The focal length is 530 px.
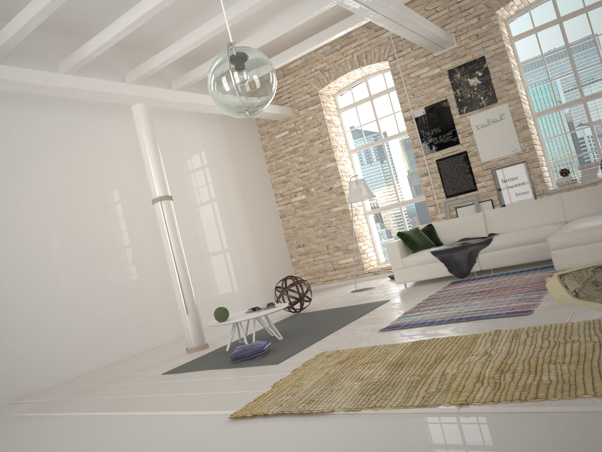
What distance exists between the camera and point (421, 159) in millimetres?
9512

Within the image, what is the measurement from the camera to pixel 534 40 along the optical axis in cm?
914

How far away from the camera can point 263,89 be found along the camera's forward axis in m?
3.64

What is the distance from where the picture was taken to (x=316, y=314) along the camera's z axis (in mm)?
6997

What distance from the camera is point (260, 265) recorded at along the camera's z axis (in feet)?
33.3

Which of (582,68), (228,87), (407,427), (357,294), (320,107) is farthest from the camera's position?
(320,107)

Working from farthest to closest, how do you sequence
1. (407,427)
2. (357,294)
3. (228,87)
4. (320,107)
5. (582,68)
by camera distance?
(320,107)
(582,68)
(357,294)
(228,87)
(407,427)

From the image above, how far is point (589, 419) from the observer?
2325 millimetres

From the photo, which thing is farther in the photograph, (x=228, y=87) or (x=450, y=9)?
(x=450, y=9)

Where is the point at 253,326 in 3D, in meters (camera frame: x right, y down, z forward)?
(-0.50, 1.06, 5.59)

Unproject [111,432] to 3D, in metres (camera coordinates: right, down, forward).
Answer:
(-1.33, 1.45, 3.58)

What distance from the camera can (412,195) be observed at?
10.4m

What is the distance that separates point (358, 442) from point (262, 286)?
7557mm

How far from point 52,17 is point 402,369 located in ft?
21.2

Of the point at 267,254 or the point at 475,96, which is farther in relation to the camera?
the point at 267,254

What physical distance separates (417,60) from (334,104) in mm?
1985

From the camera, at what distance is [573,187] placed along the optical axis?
8409 millimetres

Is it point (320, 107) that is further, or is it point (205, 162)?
point (320, 107)

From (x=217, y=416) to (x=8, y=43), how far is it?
201 inches

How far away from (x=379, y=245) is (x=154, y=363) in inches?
233

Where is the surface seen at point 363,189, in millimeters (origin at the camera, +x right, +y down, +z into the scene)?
(922, -543, 8141)

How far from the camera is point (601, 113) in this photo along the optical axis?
346 inches

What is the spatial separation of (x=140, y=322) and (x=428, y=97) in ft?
19.8
